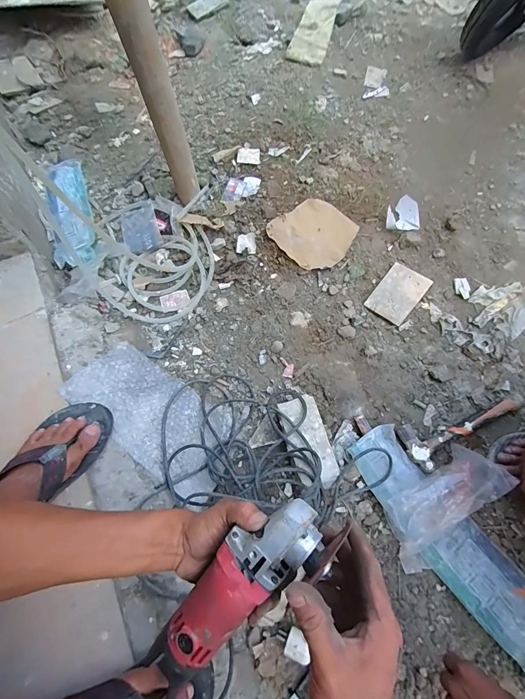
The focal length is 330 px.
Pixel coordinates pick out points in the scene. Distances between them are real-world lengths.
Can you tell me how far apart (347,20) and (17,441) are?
67.20 inches

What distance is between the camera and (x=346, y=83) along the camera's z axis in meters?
1.105

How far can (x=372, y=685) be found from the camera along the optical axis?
0.237 m

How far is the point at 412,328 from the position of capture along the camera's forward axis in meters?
0.763

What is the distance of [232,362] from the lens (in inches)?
28.58

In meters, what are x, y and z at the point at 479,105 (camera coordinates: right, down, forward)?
(0.687, -0.773, 1.044)

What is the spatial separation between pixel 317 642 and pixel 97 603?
378 mm

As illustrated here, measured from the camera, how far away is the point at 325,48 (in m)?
1.174

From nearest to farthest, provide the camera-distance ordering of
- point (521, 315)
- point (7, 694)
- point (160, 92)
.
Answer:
point (7, 694) → point (160, 92) → point (521, 315)

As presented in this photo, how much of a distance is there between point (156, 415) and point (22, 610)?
31.9 cm

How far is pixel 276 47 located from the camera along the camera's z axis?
1214 millimetres

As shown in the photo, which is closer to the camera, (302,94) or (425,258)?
(425,258)

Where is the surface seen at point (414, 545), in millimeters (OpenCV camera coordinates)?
(264, 341, 574)

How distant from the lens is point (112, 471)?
0.553 metres

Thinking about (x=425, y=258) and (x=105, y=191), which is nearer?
(x=425, y=258)

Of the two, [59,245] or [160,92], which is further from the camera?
[59,245]

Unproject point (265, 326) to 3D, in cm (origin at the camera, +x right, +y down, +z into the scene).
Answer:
(0.6, -5.5, 77.1)

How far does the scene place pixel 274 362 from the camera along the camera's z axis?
73.5cm

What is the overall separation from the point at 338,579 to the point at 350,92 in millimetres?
1325

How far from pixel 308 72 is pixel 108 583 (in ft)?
4.933

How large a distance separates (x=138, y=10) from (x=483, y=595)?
3.624 feet

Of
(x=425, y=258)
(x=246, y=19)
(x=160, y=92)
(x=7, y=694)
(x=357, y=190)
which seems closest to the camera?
(x=7, y=694)

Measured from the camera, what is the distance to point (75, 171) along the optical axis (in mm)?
980
